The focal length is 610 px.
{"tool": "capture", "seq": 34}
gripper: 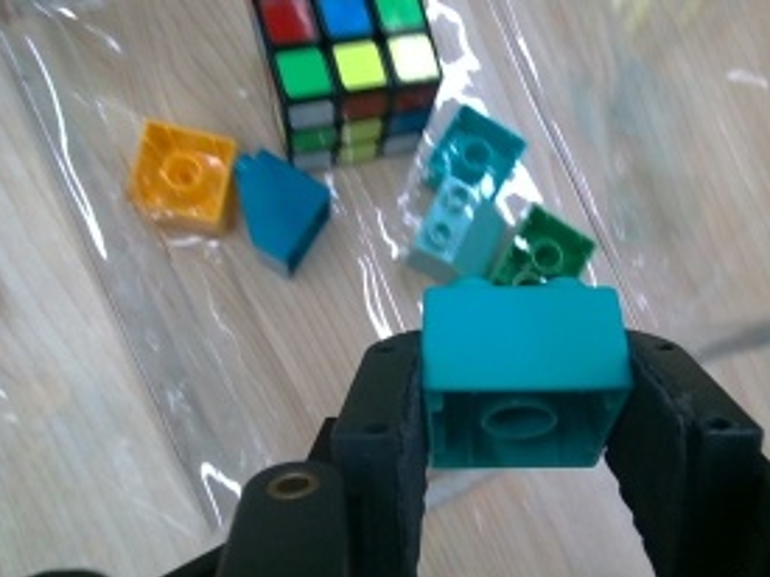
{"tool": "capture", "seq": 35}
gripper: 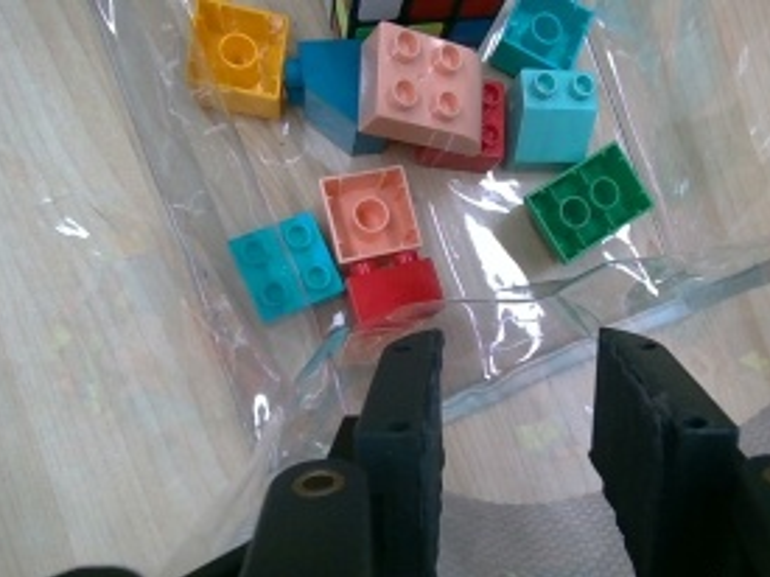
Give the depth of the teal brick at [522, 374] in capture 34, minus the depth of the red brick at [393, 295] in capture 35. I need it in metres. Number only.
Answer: -0.138
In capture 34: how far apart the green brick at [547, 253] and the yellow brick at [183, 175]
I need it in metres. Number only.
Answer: 0.140
